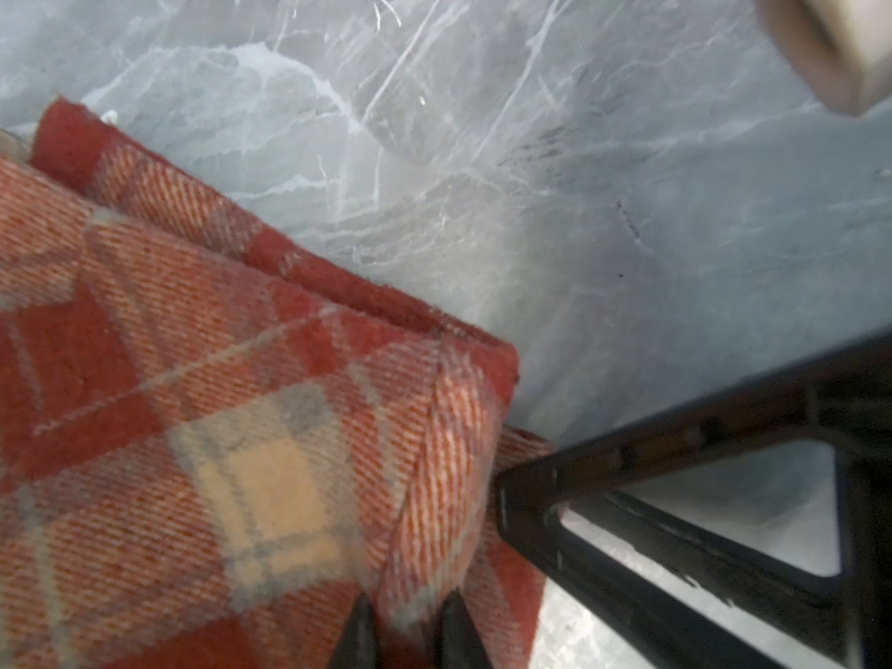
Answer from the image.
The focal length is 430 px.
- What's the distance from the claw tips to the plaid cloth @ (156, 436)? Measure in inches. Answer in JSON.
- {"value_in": 2.7}
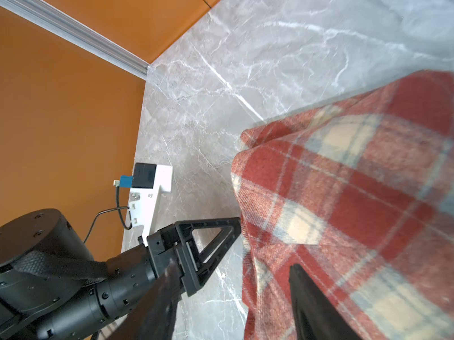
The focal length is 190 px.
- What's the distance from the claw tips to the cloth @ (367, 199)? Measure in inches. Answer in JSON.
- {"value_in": 4.4}
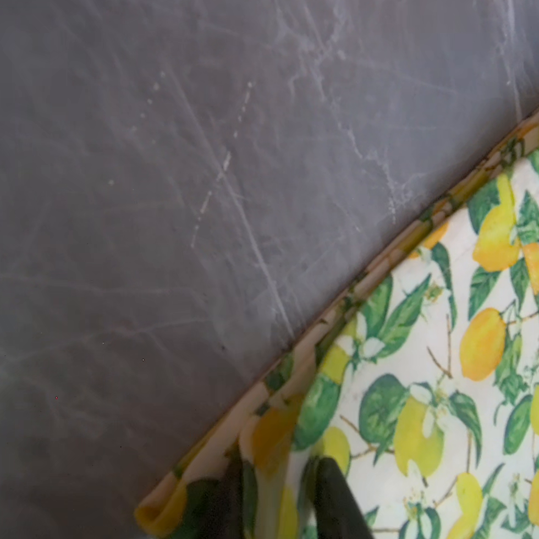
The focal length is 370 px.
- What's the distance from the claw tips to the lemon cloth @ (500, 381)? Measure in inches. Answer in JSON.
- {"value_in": 3.4}
